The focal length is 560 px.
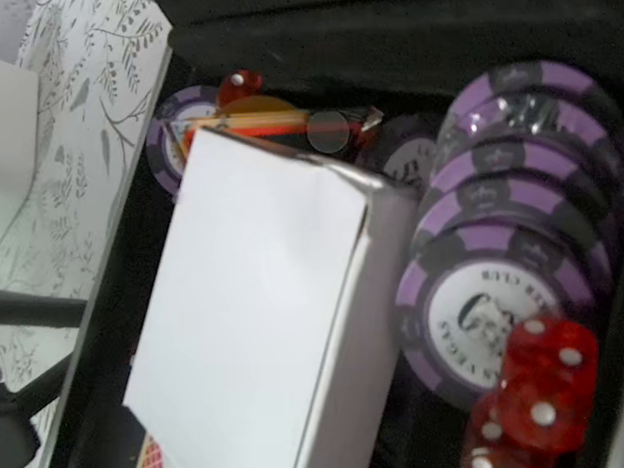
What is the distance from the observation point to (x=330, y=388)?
0.12 meters

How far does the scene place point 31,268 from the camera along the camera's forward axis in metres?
0.44

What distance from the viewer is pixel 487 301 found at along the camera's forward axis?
0.306 feet

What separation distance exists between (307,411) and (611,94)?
0.282 ft

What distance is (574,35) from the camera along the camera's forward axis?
3.59 inches

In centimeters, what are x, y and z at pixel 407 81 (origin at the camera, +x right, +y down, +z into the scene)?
(2.4, -3.6, 13.8)

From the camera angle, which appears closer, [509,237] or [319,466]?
[509,237]

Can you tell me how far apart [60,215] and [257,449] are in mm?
314

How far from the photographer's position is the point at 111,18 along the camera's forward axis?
42.4 cm

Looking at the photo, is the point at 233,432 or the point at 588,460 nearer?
the point at 588,460

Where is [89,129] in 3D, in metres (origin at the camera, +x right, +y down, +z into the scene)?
(-0.128, -0.061, 0.406)

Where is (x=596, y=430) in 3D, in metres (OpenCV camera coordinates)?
(0.044, 0.029, 0.079)

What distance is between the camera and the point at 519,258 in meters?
0.09

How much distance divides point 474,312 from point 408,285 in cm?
1.4

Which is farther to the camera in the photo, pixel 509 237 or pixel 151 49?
pixel 151 49

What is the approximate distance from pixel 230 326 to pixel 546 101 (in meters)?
0.09

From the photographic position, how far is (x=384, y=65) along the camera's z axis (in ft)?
0.45

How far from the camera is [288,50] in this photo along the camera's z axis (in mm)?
162

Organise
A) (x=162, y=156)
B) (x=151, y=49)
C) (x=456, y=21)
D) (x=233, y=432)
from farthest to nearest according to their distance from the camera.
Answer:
(x=151, y=49) → (x=162, y=156) → (x=233, y=432) → (x=456, y=21)

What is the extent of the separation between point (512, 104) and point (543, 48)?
0.01 m

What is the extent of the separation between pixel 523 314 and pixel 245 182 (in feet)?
0.28

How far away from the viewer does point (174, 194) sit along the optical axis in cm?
21.0

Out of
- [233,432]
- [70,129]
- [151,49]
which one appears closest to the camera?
[233,432]
